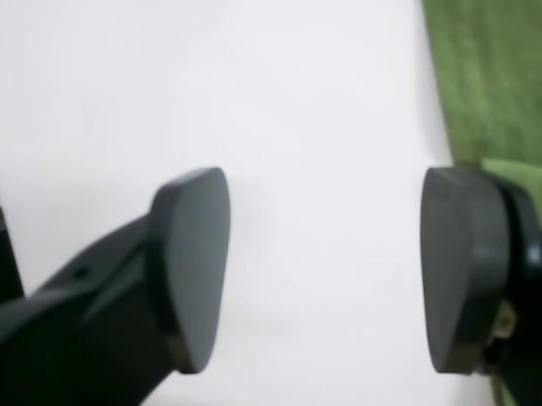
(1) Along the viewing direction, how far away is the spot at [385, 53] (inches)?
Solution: 8.2 in
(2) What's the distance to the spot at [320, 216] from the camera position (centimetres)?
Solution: 23.5 cm
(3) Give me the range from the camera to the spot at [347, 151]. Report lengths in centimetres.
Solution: 22.4 cm
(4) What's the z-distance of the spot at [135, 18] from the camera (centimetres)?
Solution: 26.6 cm
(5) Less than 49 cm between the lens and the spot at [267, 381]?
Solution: yes
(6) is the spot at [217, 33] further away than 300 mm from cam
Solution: no
